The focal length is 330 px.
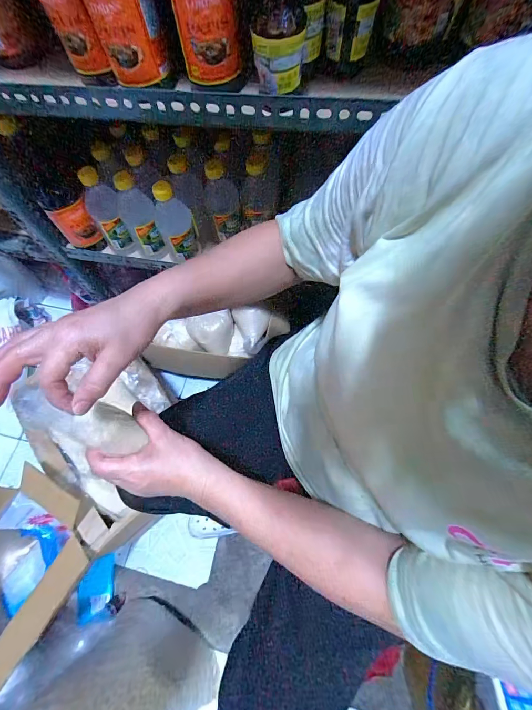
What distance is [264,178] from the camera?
19.77 inches

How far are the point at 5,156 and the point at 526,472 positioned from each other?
2.302 ft

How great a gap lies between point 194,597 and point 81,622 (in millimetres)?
239

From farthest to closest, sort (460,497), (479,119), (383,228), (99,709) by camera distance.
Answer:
(99,709) > (383,228) > (460,497) > (479,119)

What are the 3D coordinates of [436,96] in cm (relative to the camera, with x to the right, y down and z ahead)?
(10.2, -15.7, 18.7)

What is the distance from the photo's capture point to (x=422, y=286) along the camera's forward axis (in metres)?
0.222

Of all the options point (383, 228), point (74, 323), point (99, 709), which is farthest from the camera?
point (99, 709)

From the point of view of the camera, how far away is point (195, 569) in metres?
0.813

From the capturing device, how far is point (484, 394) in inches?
7.87

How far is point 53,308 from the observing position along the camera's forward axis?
105.2cm

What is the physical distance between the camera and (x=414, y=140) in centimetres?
19.5

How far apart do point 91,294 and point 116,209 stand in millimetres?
363

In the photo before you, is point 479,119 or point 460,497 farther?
point 460,497

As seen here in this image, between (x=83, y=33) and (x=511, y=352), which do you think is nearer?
(x=511, y=352)

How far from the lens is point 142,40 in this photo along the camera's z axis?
10.95 inches

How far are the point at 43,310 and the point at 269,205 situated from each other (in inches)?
34.44

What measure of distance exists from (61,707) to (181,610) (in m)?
0.308

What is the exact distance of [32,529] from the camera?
711 mm

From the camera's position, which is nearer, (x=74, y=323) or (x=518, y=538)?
(x=518, y=538)

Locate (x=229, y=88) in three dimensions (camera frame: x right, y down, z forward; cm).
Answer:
(-3.9, -27.9, 31.4)

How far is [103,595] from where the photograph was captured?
30.81 inches

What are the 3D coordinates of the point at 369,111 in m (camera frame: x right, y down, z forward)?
(0.096, -0.231, 0.292)

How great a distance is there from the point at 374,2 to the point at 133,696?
0.918 metres
